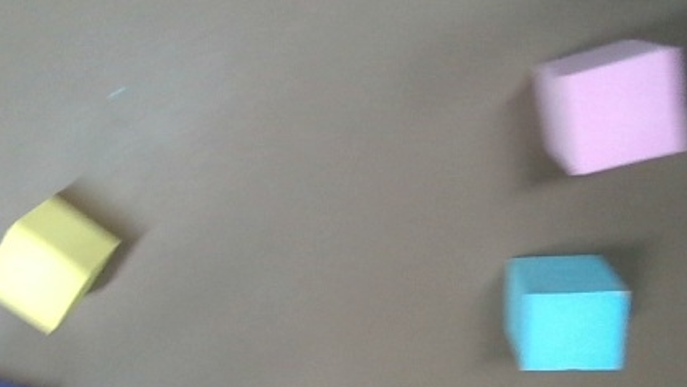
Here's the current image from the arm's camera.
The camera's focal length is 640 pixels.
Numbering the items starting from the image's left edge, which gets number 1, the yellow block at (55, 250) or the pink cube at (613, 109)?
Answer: the yellow block
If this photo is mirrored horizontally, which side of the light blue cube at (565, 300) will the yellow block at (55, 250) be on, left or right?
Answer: right
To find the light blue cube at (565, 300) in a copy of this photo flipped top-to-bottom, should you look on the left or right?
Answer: right
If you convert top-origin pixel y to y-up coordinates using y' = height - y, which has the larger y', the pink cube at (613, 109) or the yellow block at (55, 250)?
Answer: the pink cube
